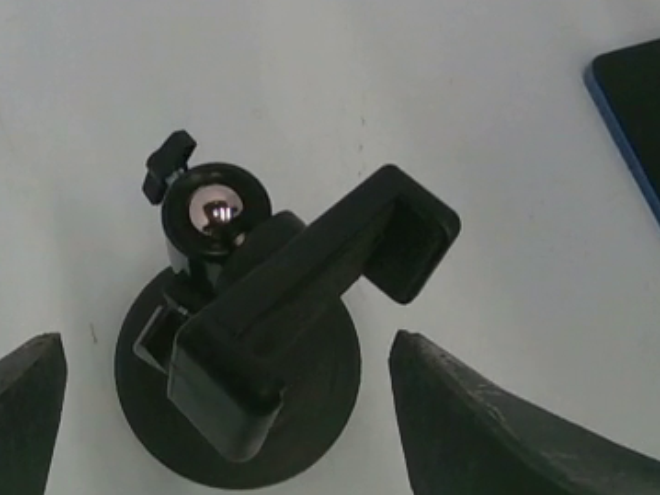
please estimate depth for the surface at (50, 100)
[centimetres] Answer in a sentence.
Relative to the camera, the surface at (50, 100) sits at a depth of 38.8 cm.
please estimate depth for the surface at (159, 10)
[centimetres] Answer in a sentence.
Relative to the camera, the surface at (159, 10) sits at a depth of 41.6 cm.
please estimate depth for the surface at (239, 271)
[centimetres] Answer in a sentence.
Relative to the camera, the surface at (239, 271) sits at a depth of 16.9 cm.
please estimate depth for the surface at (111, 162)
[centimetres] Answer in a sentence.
Relative to the camera, the surface at (111, 162) sits at a depth of 37.8 cm.
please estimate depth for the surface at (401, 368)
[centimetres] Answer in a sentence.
Relative to the camera, the surface at (401, 368) sits at a depth of 13.9 cm.
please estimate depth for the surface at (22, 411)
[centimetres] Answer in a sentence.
Relative to the camera, the surface at (22, 411) sits at a depth of 11.0 cm.
